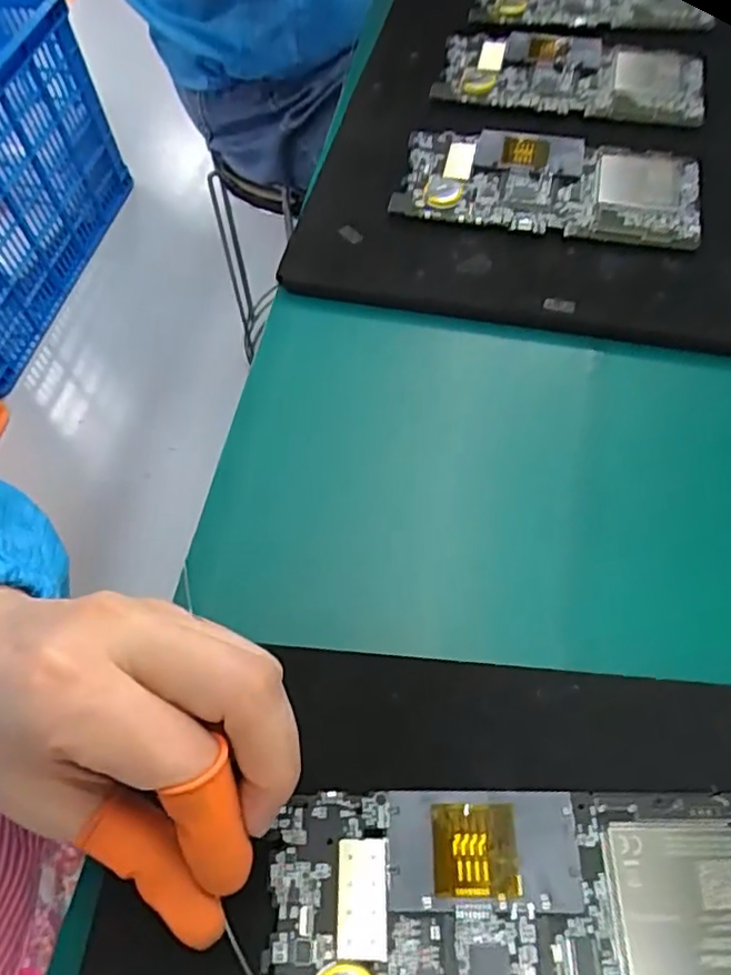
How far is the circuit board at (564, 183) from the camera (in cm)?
33.8
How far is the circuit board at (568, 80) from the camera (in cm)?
37.8
